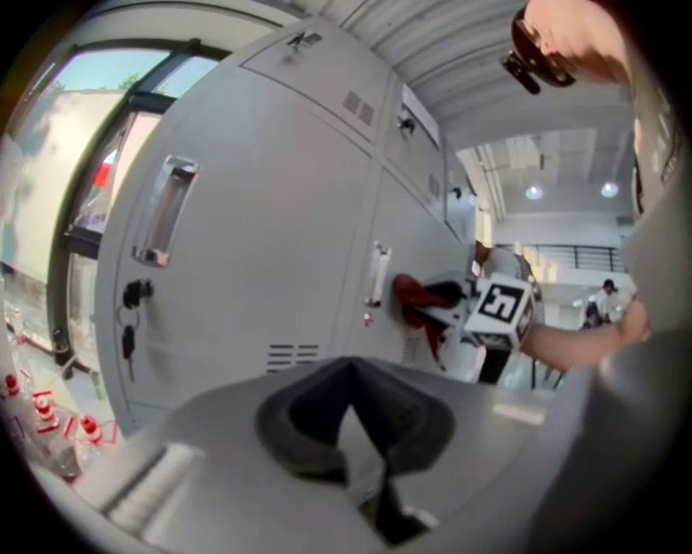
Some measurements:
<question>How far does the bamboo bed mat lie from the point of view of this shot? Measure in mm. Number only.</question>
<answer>Bamboo bed mat not visible.</answer>
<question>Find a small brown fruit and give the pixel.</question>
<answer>Not found.</answer>
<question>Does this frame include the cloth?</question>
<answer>Yes.</answer>
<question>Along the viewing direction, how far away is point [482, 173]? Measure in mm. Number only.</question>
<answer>3324</answer>
